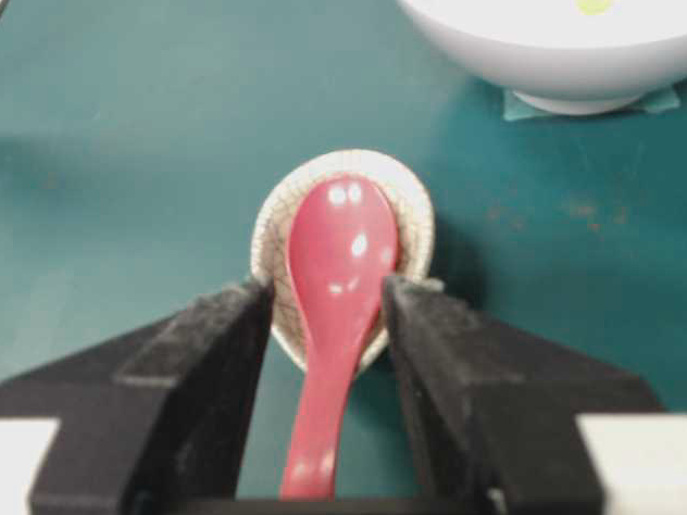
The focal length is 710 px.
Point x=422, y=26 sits 24.0 cm from the camera.
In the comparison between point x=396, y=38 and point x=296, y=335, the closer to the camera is point x=296, y=335.
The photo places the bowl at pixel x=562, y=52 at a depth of 20.8 cm.
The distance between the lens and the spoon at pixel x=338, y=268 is 23.2 cm.
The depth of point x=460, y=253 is 25.3 cm.
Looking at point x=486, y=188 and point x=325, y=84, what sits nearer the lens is point x=486, y=188.
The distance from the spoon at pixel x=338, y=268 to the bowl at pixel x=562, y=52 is 9.5 cm.
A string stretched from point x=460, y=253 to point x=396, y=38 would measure 12.7 cm.
